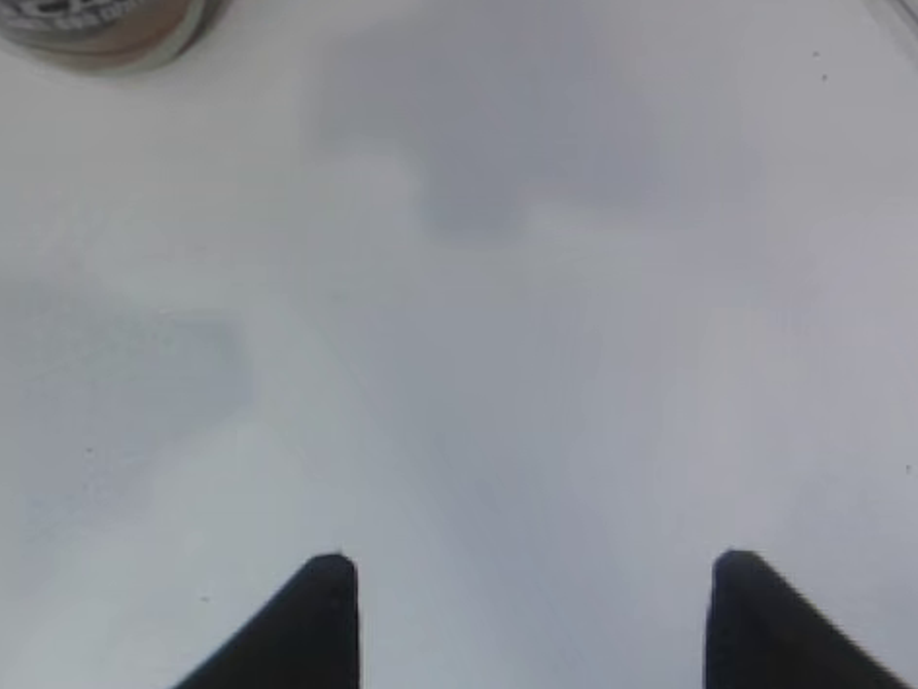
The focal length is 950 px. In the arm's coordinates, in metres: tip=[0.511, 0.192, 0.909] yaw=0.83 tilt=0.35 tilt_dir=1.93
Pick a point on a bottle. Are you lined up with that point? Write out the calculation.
Bottle: at (100, 2)
Going straight down, the gripper lands at: (444, 457)
Offset right in the picture ≈ -0.071 m
Offset up in the picture ≈ 0.098 m
Picture right, in the arm's axes = (cos(yaw), sin(yaw)) = (cos(0.83), sin(0.83)) = (0.675, 0.738)
Picture up, in the arm's axes = (-sin(yaw), cos(yaw)) = (-0.738, 0.675)
Move = offset right · picture right + offset up · picture up = -0.071 · (0.675, 0.738) + 0.098 · (-0.738, 0.675) = (-0.120, 0.014) m
New position = tip + move = (0.511, 0.192) + (-0.120, 0.014) = (0.391, 0.206) m
Length of the move = √((-0.120)² + 0.014²) = 0.121 m
Lined up (within 0.02 m)? 0.121 ≥ 0.02, so no
